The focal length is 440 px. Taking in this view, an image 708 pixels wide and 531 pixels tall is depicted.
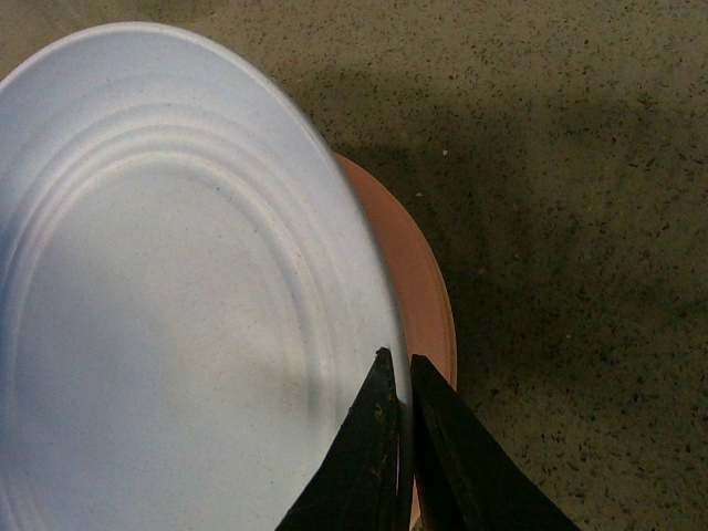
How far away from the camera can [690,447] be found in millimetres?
151

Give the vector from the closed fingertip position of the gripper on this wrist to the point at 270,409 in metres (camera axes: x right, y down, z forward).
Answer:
(-0.032, 0.017, 0.024)

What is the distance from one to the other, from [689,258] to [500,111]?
0.102m

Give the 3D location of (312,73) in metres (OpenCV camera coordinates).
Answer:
(-0.025, -0.118, 0.263)

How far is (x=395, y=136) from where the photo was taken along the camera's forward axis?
0.228 m

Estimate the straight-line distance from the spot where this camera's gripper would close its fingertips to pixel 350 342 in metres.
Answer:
0.016

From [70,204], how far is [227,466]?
11.2cm

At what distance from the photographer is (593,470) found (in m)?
0.159

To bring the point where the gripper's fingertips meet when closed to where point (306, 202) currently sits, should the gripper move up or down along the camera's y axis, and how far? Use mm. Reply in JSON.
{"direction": "up", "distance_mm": 41}

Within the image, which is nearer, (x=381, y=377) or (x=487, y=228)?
(x=381, y=377)

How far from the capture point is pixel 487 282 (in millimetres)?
190

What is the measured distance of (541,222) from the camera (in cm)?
18.9

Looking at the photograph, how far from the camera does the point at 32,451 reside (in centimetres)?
15.8

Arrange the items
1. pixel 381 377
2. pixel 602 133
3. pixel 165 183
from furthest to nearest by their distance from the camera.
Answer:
pixel 602 133
pixel 165 183
pixel 381 377

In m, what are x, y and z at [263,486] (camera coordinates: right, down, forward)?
(-0.025, 0.061, 0.123)

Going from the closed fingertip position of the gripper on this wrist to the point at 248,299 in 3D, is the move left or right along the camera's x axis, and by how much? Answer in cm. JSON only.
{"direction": "left", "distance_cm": 3.9}

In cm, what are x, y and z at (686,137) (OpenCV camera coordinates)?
(13.5, -5.4, 17.8)

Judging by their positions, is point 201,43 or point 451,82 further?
point 451,82

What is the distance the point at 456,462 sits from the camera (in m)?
0.068

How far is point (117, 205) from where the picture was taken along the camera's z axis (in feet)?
0.502

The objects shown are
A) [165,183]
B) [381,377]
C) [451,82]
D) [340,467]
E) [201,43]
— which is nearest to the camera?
[340,467]

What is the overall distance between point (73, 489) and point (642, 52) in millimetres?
287

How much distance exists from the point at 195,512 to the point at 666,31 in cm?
26.6

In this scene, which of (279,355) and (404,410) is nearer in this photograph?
(404,410)

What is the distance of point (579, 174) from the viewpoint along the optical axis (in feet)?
0.620

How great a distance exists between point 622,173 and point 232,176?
0.516 feet
